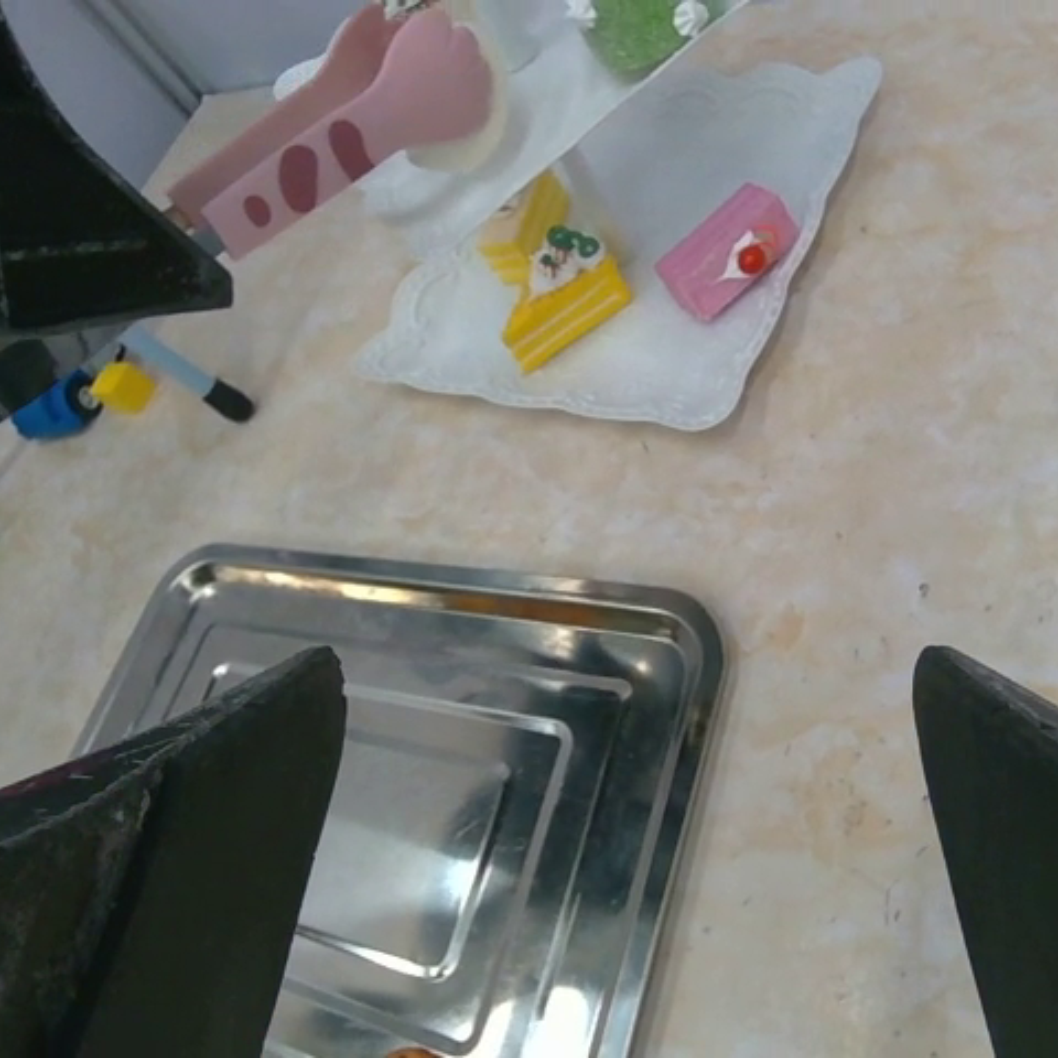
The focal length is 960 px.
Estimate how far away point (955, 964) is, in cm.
31.1
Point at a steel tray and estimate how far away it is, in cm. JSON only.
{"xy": [532, 682], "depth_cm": 42.4}
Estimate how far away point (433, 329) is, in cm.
55.9
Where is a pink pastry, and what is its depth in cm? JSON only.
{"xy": [719, 258], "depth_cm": 46.5}
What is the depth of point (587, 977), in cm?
35.2
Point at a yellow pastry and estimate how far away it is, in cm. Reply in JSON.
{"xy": [578, 292], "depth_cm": 49.6}
